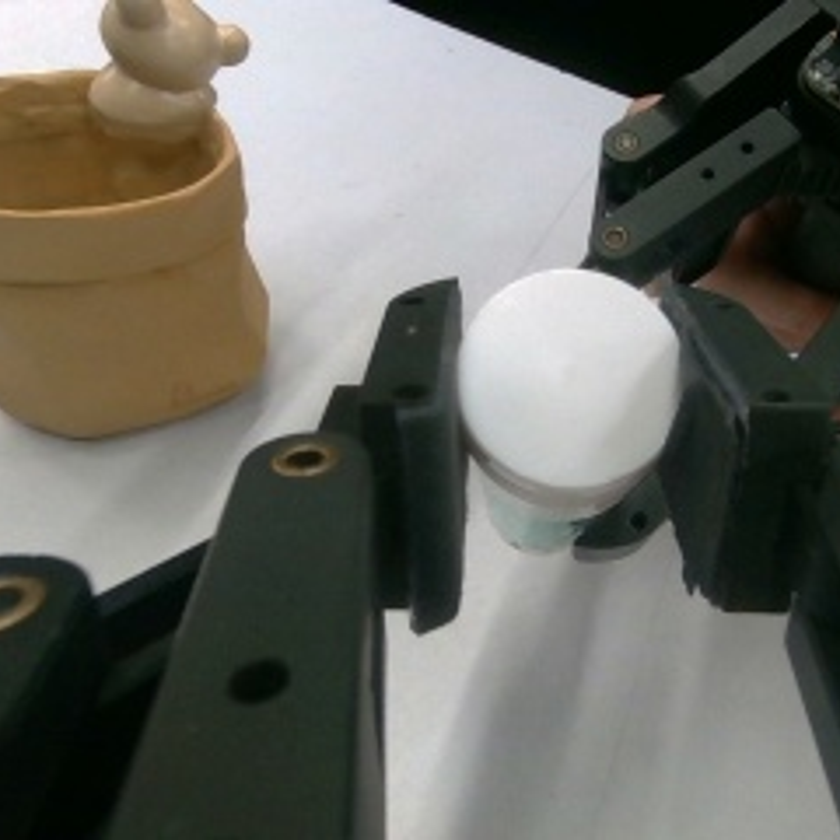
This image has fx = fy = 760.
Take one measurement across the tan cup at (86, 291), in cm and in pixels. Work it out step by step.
True span ≈ 9.7 cm
Edges: (42, 73), (116, 433)
Span in the image = √((116 − 42)² + (433 − 73)²) = 368 px
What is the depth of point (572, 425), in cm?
8.4
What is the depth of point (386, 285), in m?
0.29
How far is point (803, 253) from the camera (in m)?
0.18
